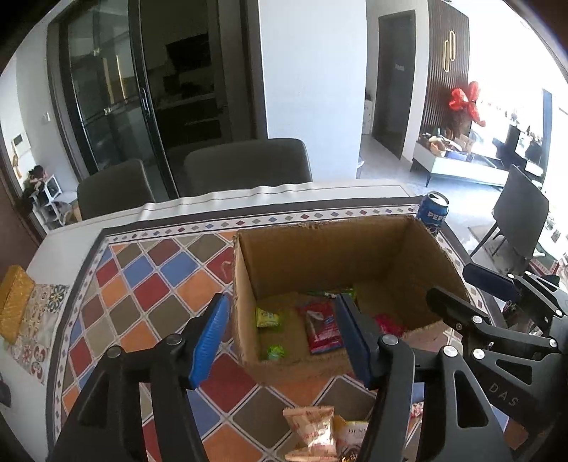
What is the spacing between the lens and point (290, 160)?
0.59m

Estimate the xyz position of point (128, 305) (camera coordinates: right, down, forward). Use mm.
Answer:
(-296, 123, 334)

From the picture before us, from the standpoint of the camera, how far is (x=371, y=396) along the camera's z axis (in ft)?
0.73

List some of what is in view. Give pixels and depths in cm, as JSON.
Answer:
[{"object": "red packet", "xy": [321, 331], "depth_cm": 28.2}, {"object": "pale wrapped snack", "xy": [312, 426], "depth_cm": 18.2}, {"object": "bench", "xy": [443, 161], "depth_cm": 165.3}, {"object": "cardboard box", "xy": [320, 249], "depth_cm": 26.7}]

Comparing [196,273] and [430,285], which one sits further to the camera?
[196,273]

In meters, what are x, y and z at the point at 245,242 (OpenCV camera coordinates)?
(-0.040, 0.001, 0.246)

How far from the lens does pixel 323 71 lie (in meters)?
0.92

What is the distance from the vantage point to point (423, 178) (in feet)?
6.65

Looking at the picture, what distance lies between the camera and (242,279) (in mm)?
228

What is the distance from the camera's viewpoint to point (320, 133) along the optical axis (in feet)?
3.94

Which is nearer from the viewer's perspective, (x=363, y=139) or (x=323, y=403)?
(x=323, y=403)

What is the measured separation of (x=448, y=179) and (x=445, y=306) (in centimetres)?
288.5

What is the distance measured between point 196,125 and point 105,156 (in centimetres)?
182.1

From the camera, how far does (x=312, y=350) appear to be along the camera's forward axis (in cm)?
26.9

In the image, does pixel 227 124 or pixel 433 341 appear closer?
pixel 433 341

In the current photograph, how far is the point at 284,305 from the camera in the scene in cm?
32.1

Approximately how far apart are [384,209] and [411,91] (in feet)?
7.94

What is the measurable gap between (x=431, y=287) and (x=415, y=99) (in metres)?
2.60
